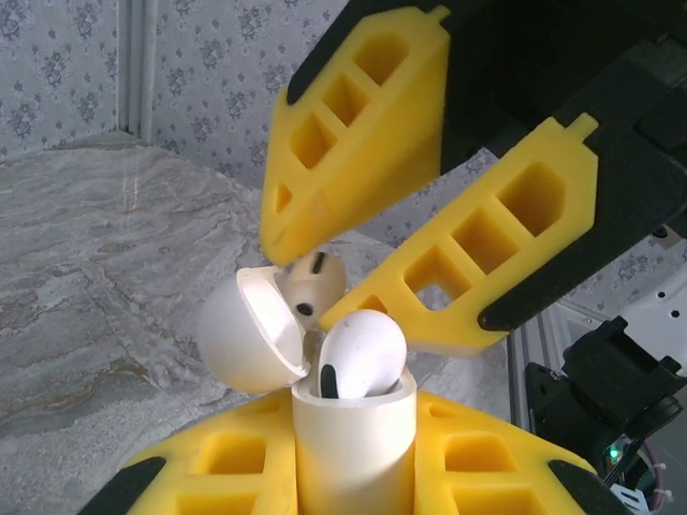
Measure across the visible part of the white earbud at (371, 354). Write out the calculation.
True size ~ 1.5 cm
Edges: (320, 354), (406, 354)
Apparent size = 406 - 320 = 86 px
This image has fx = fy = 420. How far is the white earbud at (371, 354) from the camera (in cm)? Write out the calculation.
Distance from the camera = focal length * true size / apparent size = 420 * 1.5 / 86 = 7.3 cm
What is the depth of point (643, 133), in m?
0.07
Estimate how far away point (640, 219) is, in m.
0.07
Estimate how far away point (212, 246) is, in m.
0.54
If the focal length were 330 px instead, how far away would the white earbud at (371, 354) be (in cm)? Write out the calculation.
Distance from the camera = focal length * true size / apparent size = 330 * 1.5 / 86 = 5.8 cm
